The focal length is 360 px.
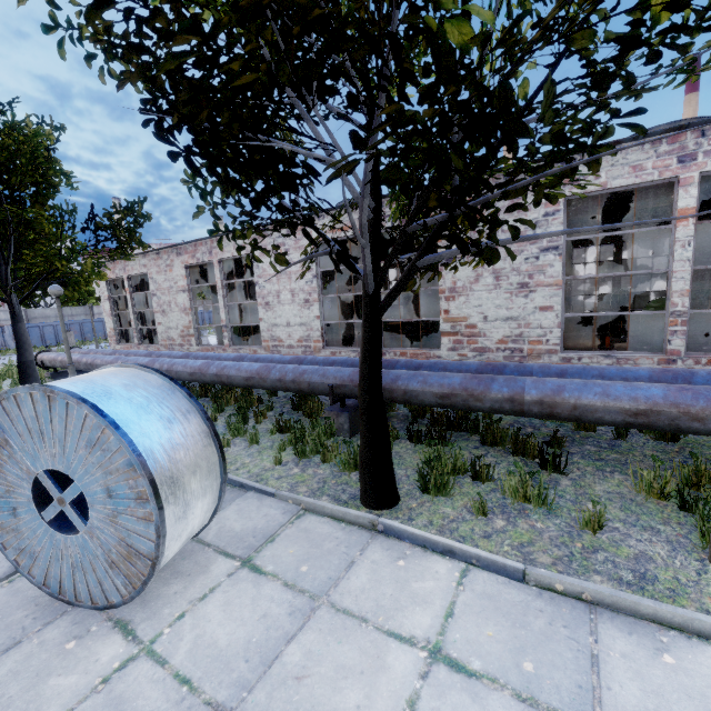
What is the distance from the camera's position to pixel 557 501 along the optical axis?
4297 millimetres

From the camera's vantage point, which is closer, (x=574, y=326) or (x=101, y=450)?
(x=101, y=450)

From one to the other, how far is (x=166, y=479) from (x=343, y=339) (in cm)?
1129

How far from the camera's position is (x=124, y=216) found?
11.5 m

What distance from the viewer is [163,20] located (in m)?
2.59

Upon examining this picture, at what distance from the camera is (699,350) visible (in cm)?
1165

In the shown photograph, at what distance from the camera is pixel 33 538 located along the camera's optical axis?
10.6 ft

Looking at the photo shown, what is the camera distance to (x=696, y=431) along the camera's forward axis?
4082 mm

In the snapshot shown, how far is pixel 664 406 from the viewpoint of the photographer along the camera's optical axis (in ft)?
13.6

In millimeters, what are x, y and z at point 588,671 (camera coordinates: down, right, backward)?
(2138, 1574, -2404)

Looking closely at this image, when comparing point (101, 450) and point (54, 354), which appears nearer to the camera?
point (101, 450)

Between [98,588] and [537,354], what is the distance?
8058mm

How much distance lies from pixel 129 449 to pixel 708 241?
20.9m

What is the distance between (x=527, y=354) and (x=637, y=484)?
12.3 feet

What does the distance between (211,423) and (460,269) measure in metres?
6.73

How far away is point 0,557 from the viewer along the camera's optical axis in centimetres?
392

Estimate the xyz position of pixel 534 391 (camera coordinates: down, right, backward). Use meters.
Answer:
(0.49, 2.46, -4.87)

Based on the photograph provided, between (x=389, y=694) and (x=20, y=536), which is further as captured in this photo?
(x=20, y=536)

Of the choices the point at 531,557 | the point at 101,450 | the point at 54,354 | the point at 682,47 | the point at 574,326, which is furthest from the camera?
the point at 574,326

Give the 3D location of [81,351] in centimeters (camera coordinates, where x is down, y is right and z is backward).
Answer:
(-16, -1112, -1444)

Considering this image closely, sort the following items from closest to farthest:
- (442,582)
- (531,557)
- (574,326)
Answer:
(442,582) < (531,557) < (574,326)

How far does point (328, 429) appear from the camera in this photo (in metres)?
6.71

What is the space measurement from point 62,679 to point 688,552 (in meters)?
5.37
